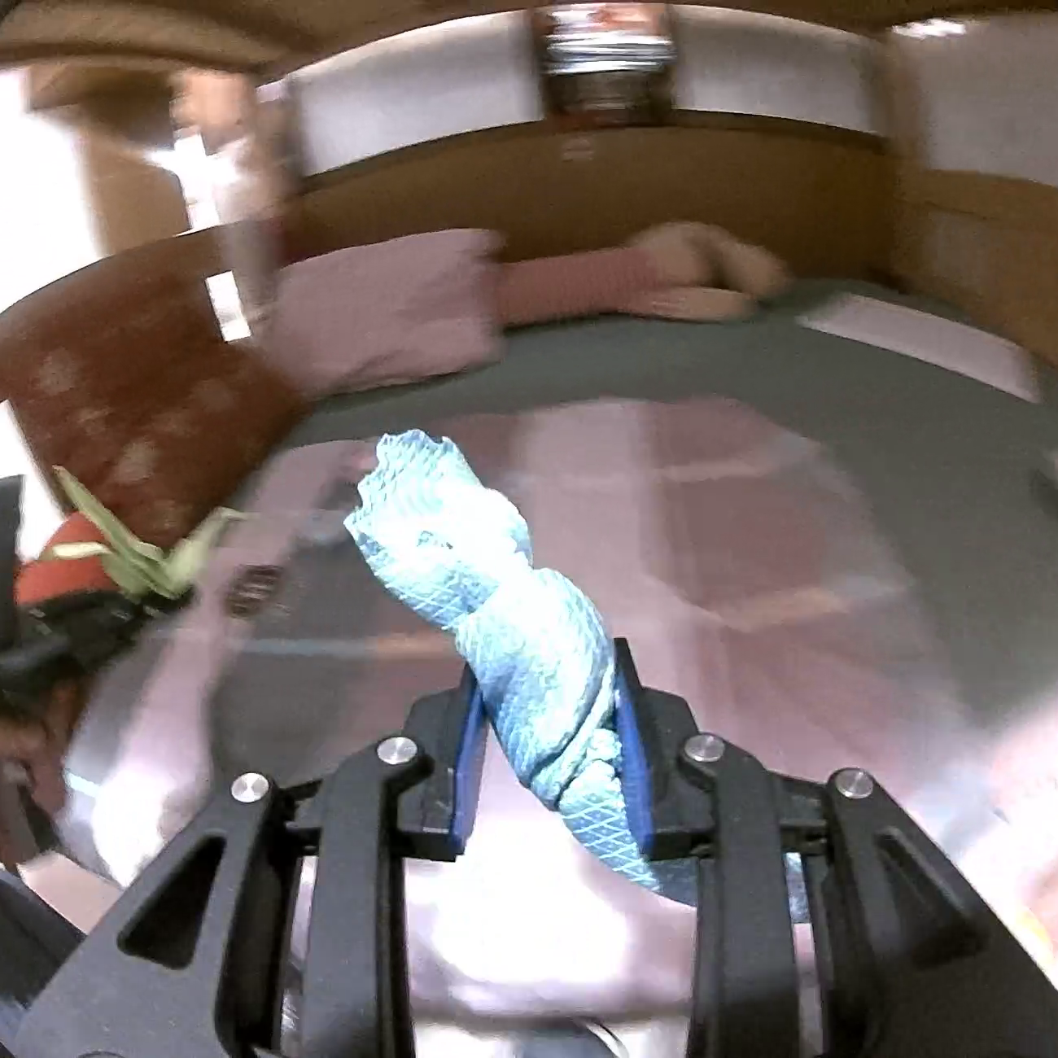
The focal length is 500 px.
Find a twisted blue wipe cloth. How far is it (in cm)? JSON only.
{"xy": [444, 541], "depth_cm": 11.5}
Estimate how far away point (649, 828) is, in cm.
6.4
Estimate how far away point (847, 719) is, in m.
0.28
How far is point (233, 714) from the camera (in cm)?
34.8
